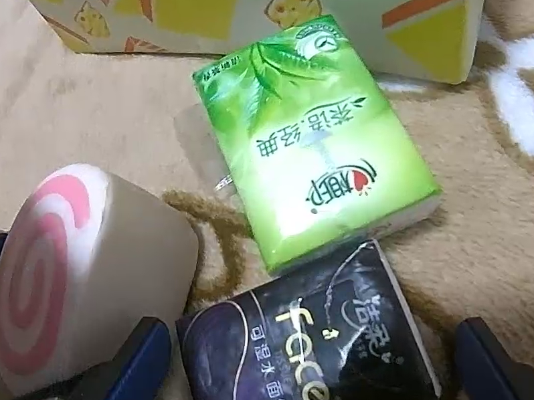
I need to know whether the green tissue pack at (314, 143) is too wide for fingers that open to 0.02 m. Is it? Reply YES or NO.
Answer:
YES
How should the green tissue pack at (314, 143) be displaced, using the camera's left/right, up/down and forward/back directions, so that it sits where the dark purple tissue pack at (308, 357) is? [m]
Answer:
left 0.002, down 0.055 and back 0.014
